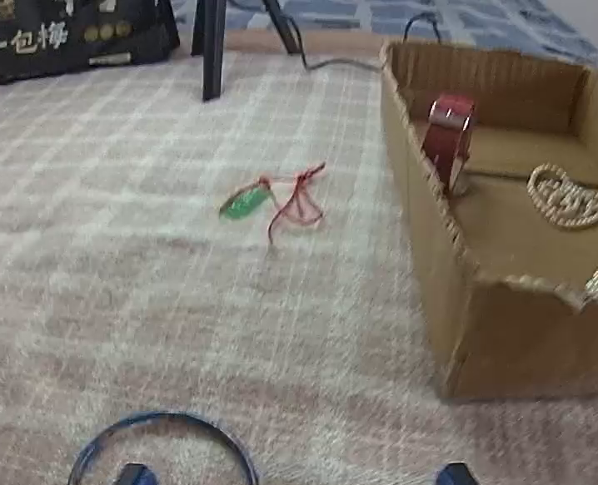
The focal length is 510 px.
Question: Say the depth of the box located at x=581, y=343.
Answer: Its depth is about 6.1 in.

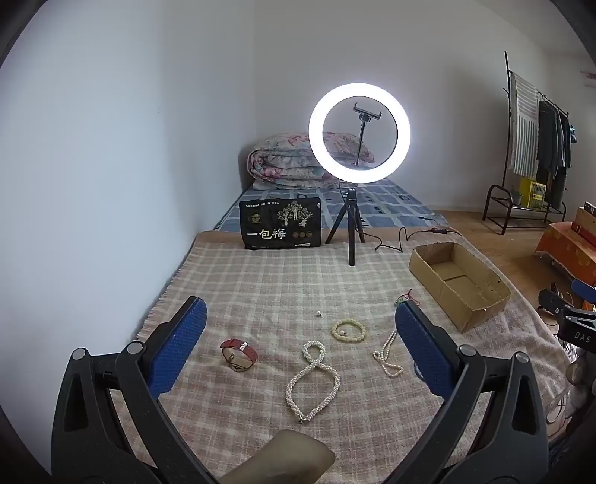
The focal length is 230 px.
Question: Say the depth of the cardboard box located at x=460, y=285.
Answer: Its depth is about 18.3 in.

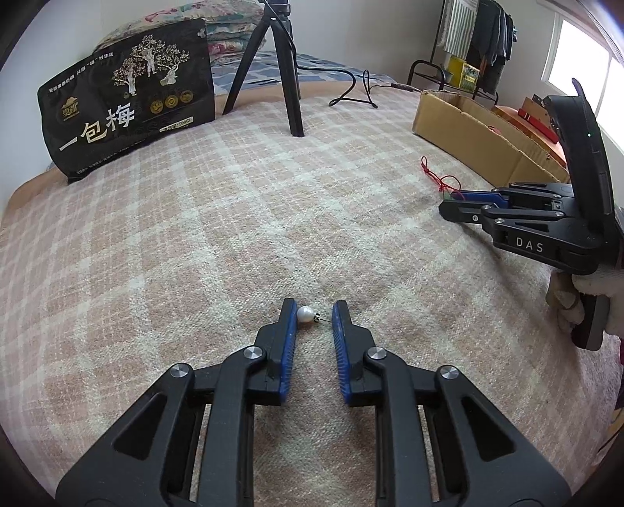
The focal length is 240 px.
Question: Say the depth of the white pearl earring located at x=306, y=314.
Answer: Its depth is about 4.5 in.

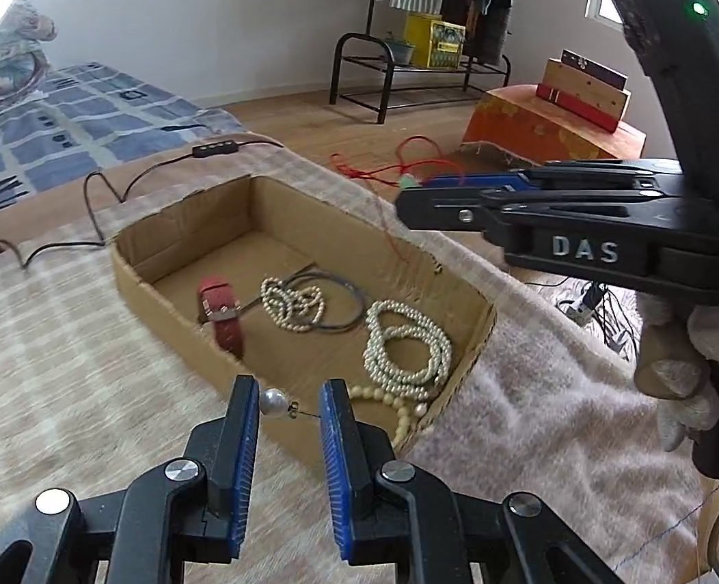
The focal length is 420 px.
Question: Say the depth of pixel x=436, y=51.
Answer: Its depth is about 74.5 in.

